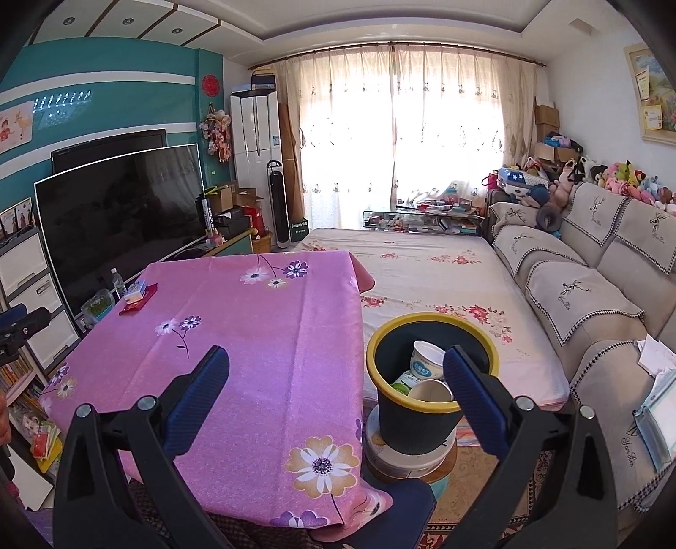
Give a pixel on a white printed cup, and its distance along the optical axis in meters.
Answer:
(427, 358), 0.430 meters

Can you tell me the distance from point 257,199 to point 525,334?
8.131 feet

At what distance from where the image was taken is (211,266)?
0.634m

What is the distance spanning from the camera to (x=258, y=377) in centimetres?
32.1

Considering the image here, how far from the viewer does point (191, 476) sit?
0.591ft

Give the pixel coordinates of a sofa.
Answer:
[591,296]

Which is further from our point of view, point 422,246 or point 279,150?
point 279,150

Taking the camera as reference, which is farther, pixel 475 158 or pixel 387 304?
pixel 475 158

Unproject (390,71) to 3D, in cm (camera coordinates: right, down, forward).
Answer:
(58.9, -223.3, 212.6)

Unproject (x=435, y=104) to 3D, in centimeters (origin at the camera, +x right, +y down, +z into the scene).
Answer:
(106.9, -184.5, 218.2)

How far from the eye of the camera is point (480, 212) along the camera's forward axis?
241.6 centimetres

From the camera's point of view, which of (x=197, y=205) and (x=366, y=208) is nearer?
(x=197, y=205)

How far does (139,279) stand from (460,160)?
9.667 ft

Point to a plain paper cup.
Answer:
(431, 390)

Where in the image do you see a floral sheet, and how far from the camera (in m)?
(442, 275), 1.661 m

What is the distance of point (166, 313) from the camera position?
0.469 meters

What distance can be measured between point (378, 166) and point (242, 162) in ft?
4.902

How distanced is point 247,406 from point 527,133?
129.06 inches

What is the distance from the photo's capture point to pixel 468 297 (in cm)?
138.0

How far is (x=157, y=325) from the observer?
42.9cm

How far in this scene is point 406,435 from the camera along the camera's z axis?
0.396m
